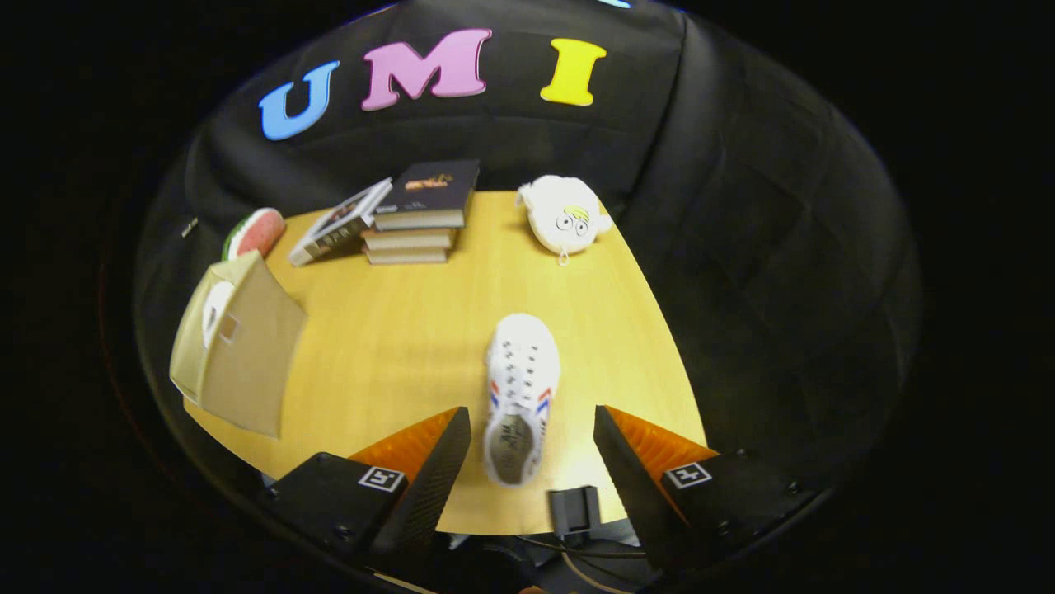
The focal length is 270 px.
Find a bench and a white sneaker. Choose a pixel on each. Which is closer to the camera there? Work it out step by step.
Bench: pixel (396, 346), depth ≈ 35.8 cm
White sneaker: pixel (519, 388), depth ≈ 26.7 cm
Compare the depths: 26.7 < 35.8
Answer: white sneaker
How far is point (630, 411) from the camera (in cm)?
31.3
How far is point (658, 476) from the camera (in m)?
0.070
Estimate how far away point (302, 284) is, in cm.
41.7
